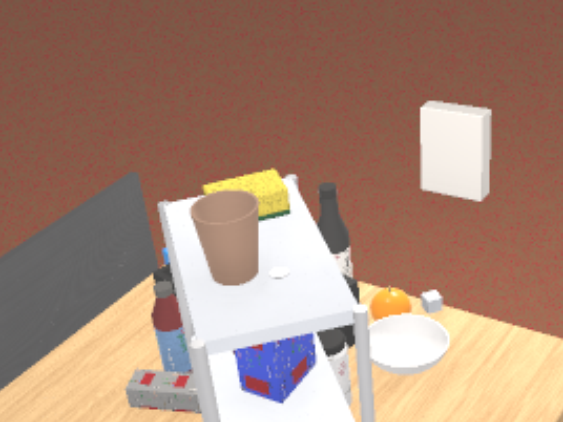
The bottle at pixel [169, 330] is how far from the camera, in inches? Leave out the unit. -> 56.9
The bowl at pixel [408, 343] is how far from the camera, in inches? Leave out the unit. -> 59.6
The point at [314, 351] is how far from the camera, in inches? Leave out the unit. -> 44.9
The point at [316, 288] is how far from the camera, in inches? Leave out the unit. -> 36.9
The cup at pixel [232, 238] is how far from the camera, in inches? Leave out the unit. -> 36.3
